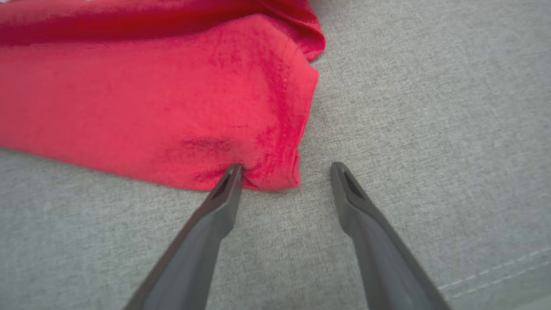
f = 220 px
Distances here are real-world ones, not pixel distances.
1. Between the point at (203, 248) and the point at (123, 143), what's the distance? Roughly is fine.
Best guess: 0.07 m.
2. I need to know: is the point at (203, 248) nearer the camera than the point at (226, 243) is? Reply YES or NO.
YES.
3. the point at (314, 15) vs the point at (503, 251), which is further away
The point at (314, 15), it's more distant.
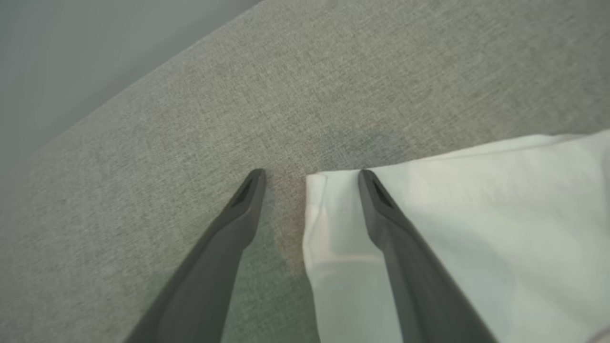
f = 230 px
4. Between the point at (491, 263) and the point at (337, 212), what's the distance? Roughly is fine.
Best guess: 0.06 m.
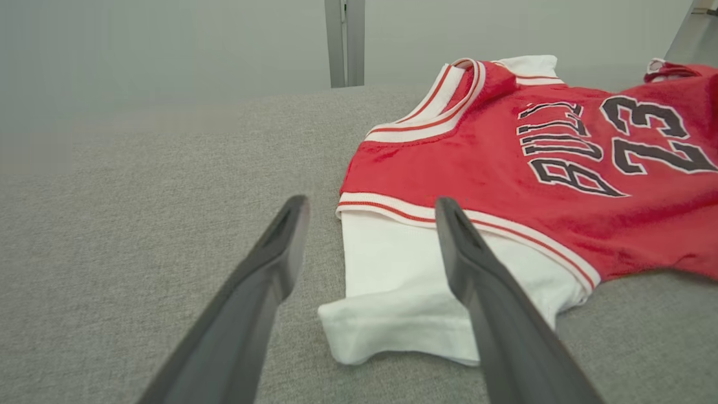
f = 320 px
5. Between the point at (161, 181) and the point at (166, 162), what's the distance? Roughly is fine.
Best guess: 0.03 m.
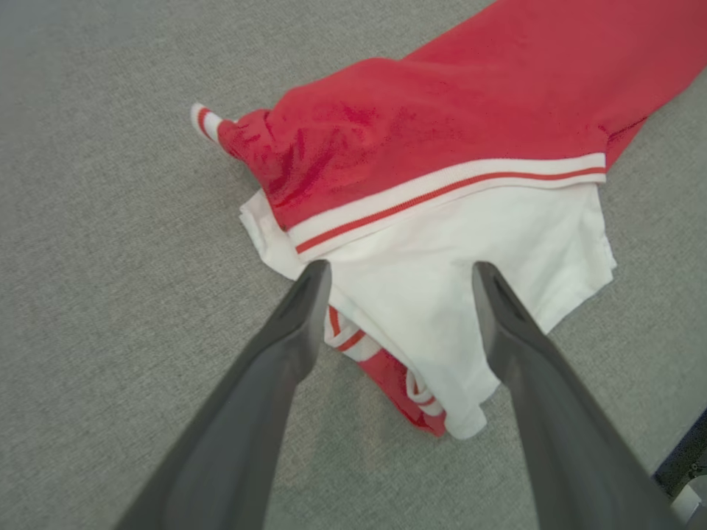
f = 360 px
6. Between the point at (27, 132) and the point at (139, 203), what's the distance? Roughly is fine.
Best guess: 0.08 m.
